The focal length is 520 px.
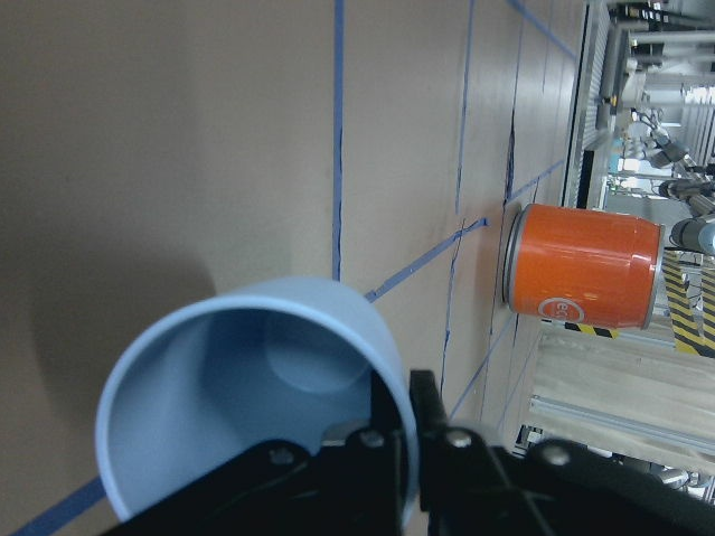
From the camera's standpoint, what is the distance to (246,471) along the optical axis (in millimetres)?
101

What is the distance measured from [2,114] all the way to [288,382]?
0.461ft

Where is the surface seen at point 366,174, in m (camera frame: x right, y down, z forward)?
(0.006, -0.058, 0.324)

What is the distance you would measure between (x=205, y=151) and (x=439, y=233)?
307 mm

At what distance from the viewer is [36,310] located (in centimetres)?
15.2

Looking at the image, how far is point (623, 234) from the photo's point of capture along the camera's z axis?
0.731 meters

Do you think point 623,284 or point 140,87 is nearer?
point 140,87

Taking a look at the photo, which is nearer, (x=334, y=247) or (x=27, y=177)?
(x=27, y=177)

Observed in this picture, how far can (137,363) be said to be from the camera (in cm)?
13.8

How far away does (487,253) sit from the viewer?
66.9 cm

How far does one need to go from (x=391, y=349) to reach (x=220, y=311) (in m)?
0.069

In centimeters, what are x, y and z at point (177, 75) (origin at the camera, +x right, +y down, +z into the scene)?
(-6.2, -6.7, 18.2)

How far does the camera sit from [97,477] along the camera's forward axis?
0.182 meters

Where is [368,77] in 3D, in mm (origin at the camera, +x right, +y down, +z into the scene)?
(7, -111, 305)

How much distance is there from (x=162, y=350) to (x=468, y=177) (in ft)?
1.404

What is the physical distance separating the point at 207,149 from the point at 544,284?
66.5 centimetres

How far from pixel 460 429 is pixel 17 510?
0.137 meters

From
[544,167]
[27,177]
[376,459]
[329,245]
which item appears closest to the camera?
[376,459]

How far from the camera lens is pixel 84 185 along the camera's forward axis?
0.518 ft

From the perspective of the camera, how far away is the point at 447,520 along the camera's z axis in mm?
97

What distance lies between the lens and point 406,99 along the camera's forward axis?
0.359 m

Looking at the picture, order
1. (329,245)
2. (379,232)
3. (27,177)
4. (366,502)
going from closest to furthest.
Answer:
(366,502)
(27,177)
(329,245)
(379,232)

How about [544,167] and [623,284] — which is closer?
[623,284]
